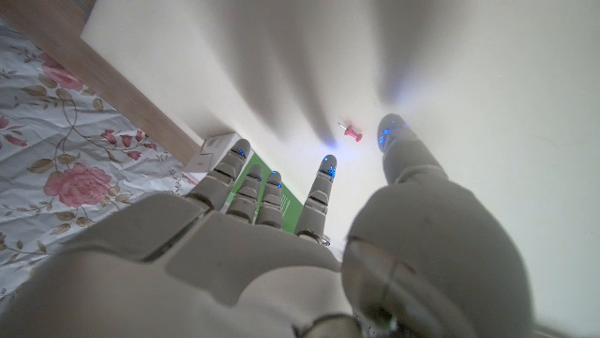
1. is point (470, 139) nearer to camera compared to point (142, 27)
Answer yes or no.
Yes
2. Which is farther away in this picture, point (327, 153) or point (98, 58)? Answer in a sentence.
Point (98, 58) is farther.
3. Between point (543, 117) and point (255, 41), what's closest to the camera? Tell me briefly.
Point (543, 117), by the look of it.
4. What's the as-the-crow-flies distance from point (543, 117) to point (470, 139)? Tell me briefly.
Around 3 cm.
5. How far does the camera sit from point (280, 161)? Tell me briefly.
Somewhere near 27 cm.
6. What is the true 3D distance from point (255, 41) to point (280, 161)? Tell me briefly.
~14 cm
